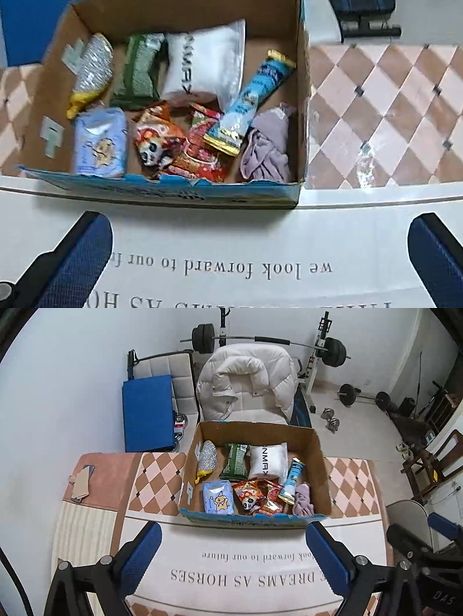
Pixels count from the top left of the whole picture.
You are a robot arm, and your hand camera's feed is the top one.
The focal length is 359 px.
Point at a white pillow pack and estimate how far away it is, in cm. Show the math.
Location: (207, 62)
Edges: (169, 59), (243, 66)
Size in the image = sqrt((243 - 169)**2 + (66 - 59)**2) = 74 px
Real size ~ 9.8 cm
Distance from the camera = focal length * real size / size in the image = 359 * 9.8 / 74 = 47.5 cm
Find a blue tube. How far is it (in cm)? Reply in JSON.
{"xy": [253, 102], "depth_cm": 43.0}
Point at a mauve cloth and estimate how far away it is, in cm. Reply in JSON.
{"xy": [267, 152], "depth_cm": 39.4}
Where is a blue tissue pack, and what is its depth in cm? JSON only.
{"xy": [102, 149], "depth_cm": 43.1}
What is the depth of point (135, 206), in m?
0.432
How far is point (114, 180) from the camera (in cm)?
34.1
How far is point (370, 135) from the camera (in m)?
0.456
